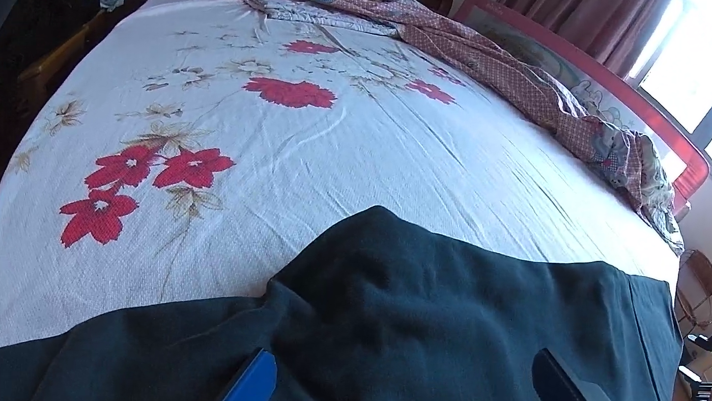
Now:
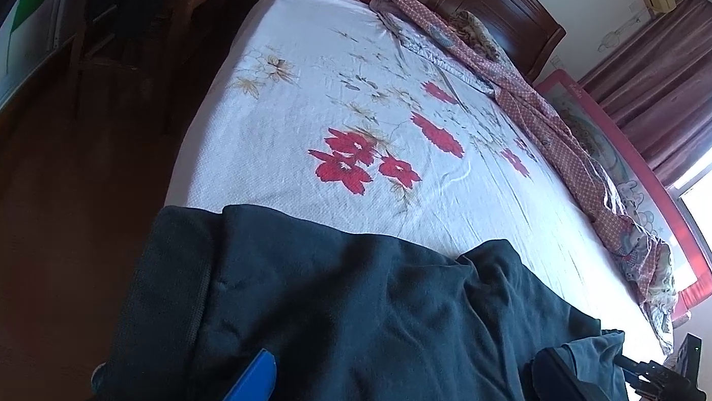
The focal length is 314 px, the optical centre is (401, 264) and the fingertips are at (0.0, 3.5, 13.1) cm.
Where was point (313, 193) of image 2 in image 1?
[50, 276]
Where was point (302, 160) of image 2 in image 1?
[50, 228]
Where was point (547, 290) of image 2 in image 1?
[496, 259]
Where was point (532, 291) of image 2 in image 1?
[465, 275]
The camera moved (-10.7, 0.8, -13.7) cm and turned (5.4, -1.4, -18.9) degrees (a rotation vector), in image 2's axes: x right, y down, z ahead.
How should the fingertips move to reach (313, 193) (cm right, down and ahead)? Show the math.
Same point in image 1: (50, 276)
Lens distortion: too large to triangulate
Depth ≈ 22.4 cm
Right of the camera ≈ -6.5 cm
Down from the camera ≈ -5.3 cm
Offset = (right, down, depth) − fingertips = (-6.5, -5.3, 22.4) − (0.0, 3.5, 13.1) = (-6.5, -8.8, 9.3) cm
Between the fingers? no
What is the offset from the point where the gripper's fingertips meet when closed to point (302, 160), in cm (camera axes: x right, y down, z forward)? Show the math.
Same point in image 1: (50, 228)
Lens distortion: too large to triangulate
Depth ≈ 23.7 cm
Right of the camera ≈ -8.1 cm
Down from the camera ≈ -8.5 cm
Offset = (right, down, depth) − fingertips = (-8.1, -8.5, 23.7) − (0.0, 3.5, 13.1) = (-8.1, -12.0, 10.6) cm
Between the fingers? no
